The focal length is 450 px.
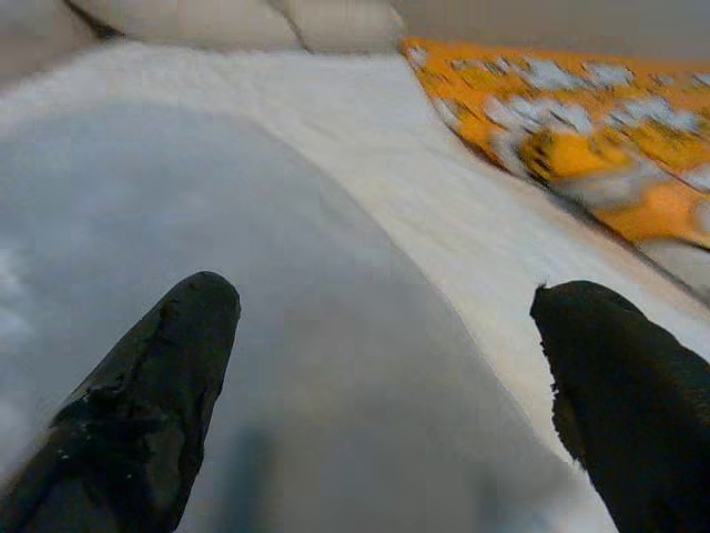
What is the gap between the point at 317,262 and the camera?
188 mm

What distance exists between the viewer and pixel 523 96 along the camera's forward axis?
86.5cm

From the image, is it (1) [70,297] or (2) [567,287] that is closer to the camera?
(2) [567,287]

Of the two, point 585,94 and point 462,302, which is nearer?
point 462,302

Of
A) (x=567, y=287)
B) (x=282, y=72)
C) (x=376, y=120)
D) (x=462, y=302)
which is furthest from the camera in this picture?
(x=282, y=72)

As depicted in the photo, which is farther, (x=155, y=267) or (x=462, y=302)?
(x=462, y=302)

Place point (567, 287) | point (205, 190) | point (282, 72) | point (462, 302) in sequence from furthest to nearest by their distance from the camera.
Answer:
point (282, 72) > point (462, 302) > point (205, 190) > point (567, 287)

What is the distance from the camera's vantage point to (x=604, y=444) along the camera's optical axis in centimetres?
7.4

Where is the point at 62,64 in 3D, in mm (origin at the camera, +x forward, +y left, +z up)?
(869, 562, 385)

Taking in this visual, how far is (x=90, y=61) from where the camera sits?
0.895 metres

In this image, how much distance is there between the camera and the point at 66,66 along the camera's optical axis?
86.2cm

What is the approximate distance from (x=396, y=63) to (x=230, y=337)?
1.048 metres

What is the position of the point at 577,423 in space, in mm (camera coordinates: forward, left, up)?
(82, -42, -30)

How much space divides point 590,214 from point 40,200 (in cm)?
52.9

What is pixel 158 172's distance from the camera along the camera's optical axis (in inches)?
8.93

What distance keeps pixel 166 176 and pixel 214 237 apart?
0.188ft

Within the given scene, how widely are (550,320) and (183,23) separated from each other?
114.5 cm

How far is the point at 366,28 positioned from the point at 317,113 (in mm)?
443

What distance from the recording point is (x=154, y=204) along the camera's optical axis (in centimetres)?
20.6

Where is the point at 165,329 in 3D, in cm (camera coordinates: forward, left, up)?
(7.4, 3.1, -1.1)

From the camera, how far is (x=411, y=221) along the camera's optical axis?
50.7 centimetres

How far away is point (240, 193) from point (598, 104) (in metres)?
0.872

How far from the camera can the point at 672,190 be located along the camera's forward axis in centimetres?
47.2
